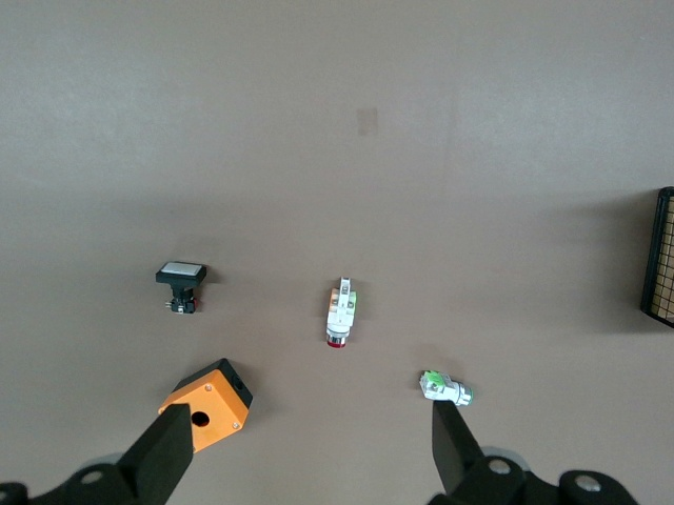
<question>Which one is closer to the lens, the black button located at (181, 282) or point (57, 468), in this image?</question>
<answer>the black button located at (181, 282)</answer>
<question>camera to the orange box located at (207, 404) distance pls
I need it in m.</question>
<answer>~0.473 meters</answer>
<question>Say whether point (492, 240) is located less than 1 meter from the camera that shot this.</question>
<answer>yes</answer>
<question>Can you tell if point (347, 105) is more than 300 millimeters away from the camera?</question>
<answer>yes</answer>
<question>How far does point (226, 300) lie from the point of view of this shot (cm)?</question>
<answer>~51.3 centimeters</answer>
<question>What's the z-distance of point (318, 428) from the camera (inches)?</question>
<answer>~22.0 inches</answer>
